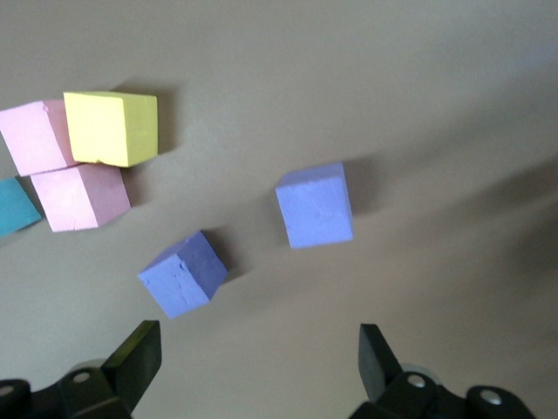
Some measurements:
- Of the spot at (425, 378) and the spot at (351, 386), which is a longer way from the camera?
- The spot at (351, 386)
- Camera distance of the spot at (443, 192), in millimetres?
- 332 millimetres
- Measure how far the spot at (425, 378) and the spot at (161, 242) are from each other. [millimetres]
- 362 millimetres
- Is the spot at (37, 80) nearer than 150 millimetres to the camera or not?
- No
- Please report the distance between the lens and the spot at (307, 339). [millimetres]
- 421 millimetres
